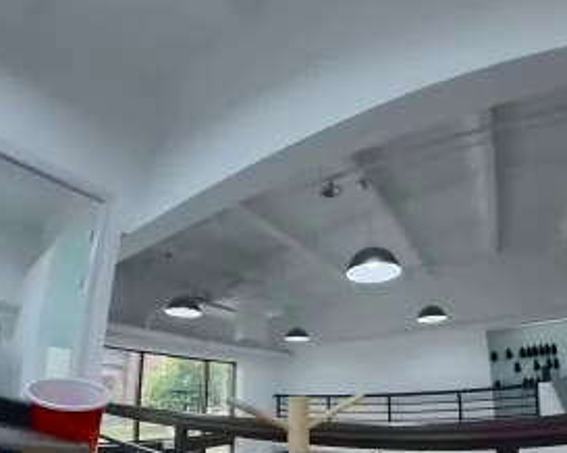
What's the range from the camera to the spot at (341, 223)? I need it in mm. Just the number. 4704
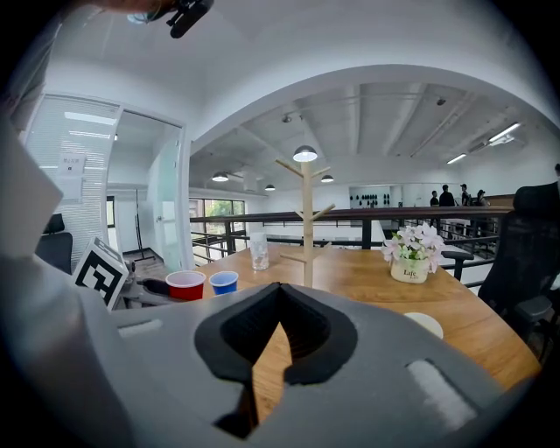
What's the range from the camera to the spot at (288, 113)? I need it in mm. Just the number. 2433
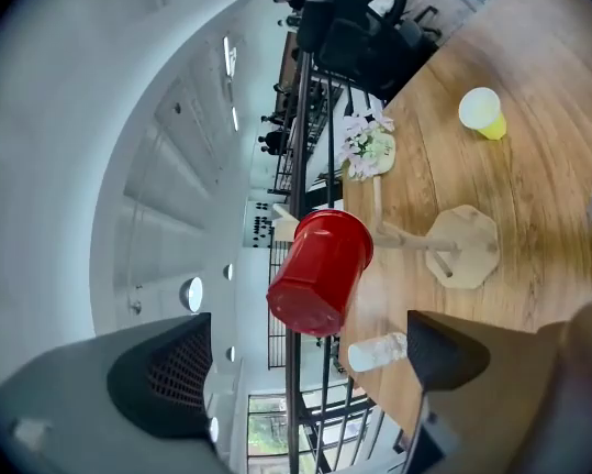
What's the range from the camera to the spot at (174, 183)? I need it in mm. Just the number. 3682
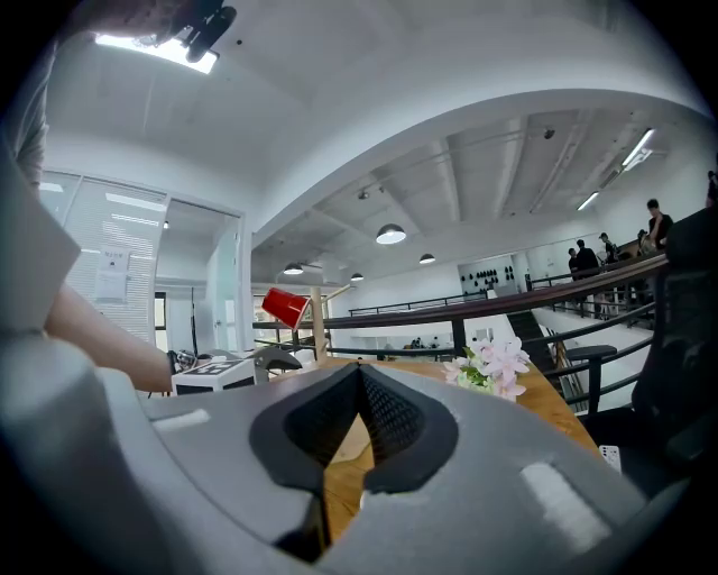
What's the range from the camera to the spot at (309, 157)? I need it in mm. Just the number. 1456
